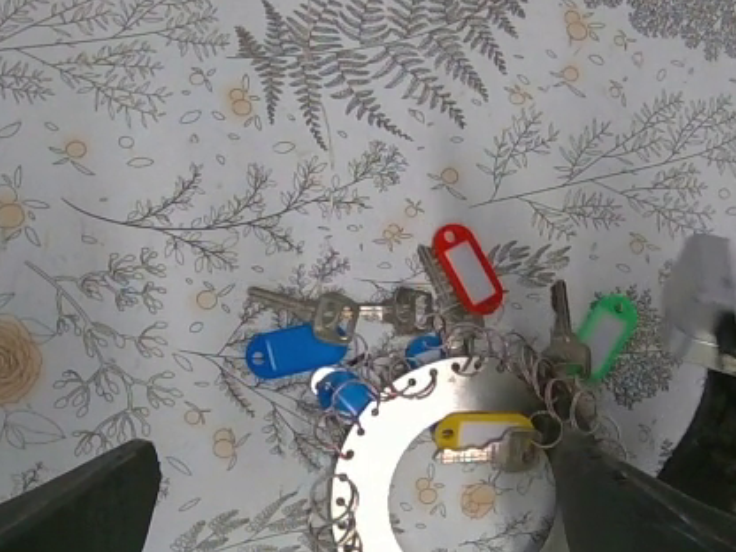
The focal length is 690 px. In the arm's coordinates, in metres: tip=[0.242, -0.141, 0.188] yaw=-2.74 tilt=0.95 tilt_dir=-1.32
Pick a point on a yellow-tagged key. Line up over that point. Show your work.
Yellow-tagged key: at (473, 434)
Spot straight below the gripper: (284, 433)
Offset right in the image ~ 0.092 m
Offset up in the image ~ -0.001 m
Image right, in the arm's axes = (cos(yaw), sin(yaw)) = (cos(-2.74), sin(-2.74)) = (-0.920, -0.391)
Image up, in the arm's axes = (-sin(yaw), cos(yaw)) = (0.391, -0.920)
Move = offset right * image right + offset up * image up = 0.092 * (-0.920, -0.391) + (-0.001) * (0.391, -0.920) = (-0.085, -0.035) m
Target = tip + move = (0.242, -0.141) + (-0.085, -0.035) = (0.157, -0.176) m
Distance to move = sqrt((-0.085)**2 + (-0.035)**2) = 0.092 m
Lined up to begin with (within 0.02 m)? 0.092 >= 0.02, so no
